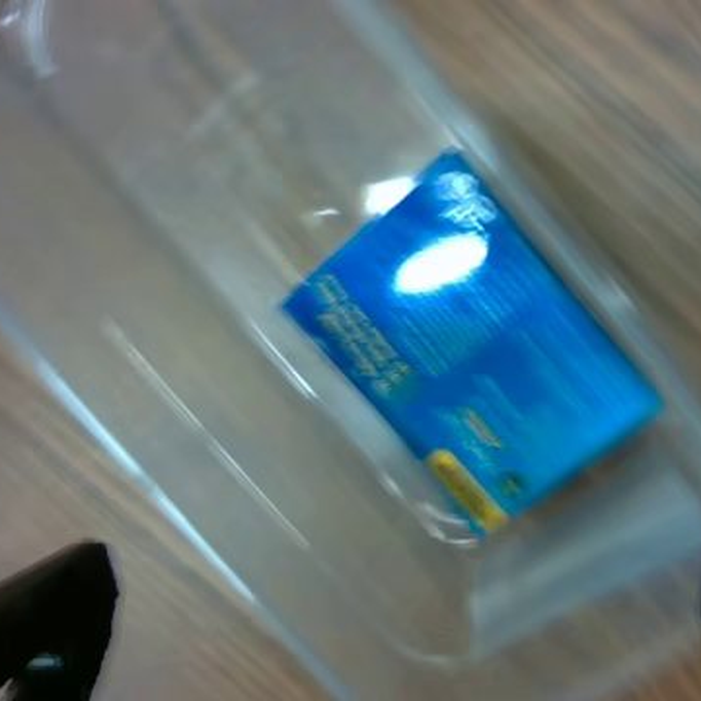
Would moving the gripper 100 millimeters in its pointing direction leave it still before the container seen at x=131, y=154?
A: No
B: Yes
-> B: Yes
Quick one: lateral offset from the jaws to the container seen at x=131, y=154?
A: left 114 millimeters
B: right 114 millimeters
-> A: left 114 millimeters
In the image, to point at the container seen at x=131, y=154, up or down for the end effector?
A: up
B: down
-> A: up
